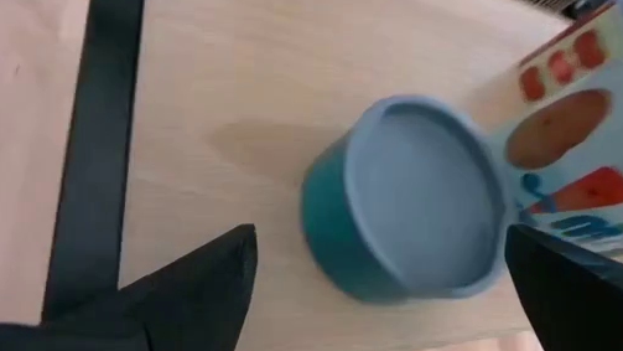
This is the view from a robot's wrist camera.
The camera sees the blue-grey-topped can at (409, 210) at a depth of 125 mm.
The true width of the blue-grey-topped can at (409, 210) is 70 mm.
